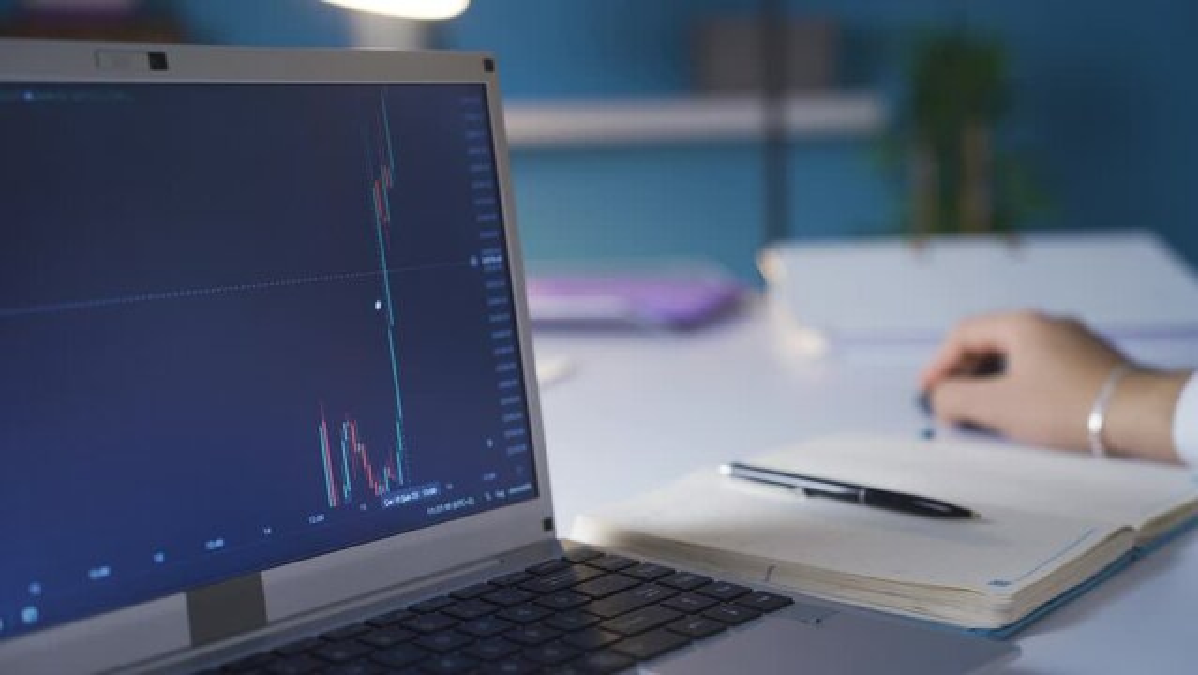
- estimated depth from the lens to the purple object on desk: 67.4 inches
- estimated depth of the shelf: 122.2 inches
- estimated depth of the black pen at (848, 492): 41.1 inches
